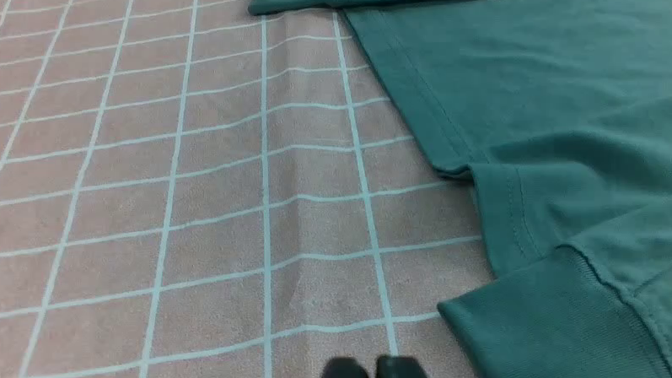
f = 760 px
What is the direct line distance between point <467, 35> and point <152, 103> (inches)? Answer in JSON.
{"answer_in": 7.4}
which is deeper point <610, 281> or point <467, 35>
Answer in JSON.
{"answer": "point <467, 35>"}
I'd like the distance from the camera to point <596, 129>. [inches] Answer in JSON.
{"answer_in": 14.2}
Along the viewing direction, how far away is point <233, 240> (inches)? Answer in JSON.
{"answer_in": 13.4}
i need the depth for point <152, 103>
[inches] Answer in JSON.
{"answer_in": 17.5}
